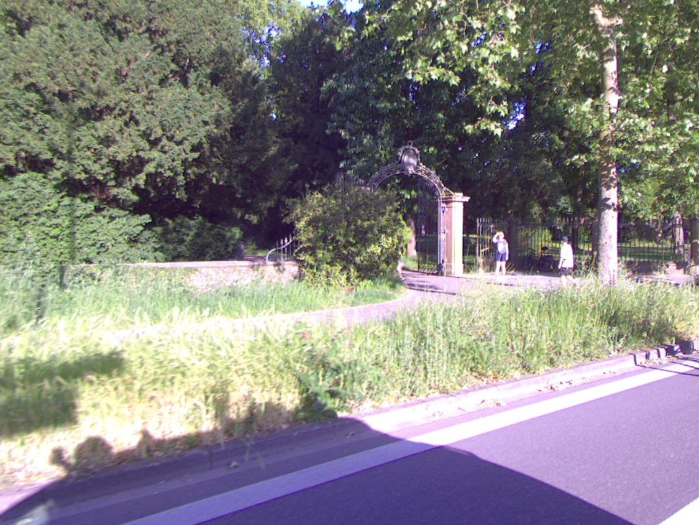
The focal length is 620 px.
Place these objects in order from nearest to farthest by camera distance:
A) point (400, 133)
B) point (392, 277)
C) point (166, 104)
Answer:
point (392, 277) → point (166, 104) → point (400, 133)

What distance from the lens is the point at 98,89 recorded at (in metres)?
19.9

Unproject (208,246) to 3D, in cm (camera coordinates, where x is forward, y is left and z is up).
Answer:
(2605, 598, 69)

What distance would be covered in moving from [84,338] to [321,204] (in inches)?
492

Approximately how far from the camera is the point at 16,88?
70.2ft

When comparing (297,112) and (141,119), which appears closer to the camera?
(141,119)

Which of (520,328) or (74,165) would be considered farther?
(74,165)

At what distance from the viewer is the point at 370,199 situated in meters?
19.6

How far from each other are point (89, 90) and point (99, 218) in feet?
19.3

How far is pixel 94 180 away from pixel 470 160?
1721cm

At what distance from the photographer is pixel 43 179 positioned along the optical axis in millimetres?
21848

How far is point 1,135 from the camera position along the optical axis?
21362 mm

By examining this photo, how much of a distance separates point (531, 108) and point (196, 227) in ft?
99.7

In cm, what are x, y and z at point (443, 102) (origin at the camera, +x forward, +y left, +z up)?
(3008, -464, 759)

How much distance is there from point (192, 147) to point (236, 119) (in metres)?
2.43

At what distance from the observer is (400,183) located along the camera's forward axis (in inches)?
1309

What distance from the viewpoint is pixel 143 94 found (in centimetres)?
2467

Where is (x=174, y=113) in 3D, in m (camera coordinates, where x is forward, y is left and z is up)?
(20.00, 5.78, 4.70)

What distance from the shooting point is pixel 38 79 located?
786 inches

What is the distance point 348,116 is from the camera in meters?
34.4

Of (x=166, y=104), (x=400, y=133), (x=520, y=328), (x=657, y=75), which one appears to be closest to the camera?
(x=520, y=328)

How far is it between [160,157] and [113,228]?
15.6 feet

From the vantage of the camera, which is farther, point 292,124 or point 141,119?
point 292,124
